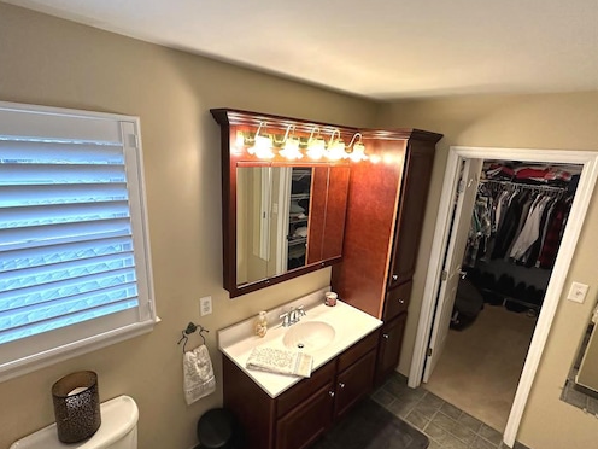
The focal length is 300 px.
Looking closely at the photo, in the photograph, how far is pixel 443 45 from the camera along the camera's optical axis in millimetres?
1155

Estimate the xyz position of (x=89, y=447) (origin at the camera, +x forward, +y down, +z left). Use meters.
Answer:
(1.25, 0.95, 0.89)

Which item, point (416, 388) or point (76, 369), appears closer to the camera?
point (76, 369)

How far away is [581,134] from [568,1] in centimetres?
127

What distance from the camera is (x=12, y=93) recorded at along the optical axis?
3.59ft

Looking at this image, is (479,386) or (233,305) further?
(479,386)

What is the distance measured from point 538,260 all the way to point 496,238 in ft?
1.66

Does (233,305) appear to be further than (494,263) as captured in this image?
No

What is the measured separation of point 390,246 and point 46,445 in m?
2.09

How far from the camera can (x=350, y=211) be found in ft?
7.68

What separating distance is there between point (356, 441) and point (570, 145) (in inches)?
92.4

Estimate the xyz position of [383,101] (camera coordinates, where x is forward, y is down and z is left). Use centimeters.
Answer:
(251, -100, -71)

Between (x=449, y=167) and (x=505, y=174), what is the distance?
2.13 metres

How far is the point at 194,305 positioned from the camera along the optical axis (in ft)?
5.57

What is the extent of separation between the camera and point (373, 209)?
7.18 ft

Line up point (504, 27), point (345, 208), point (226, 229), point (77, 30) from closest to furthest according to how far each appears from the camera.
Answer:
point (504, 27)
point (77, 30)
point (226, 229)
point (345, 208)

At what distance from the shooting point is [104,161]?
4.21 feet

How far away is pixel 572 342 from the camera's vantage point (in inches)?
70.3

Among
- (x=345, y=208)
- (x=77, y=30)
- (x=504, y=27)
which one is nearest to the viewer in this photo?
(x=504, y=27)

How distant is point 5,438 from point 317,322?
5.48 ft

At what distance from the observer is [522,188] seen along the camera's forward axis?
3573mm

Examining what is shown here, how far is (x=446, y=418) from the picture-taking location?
227cm

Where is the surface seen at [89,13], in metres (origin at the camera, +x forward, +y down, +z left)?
(1.09, -0.72, 0.71)
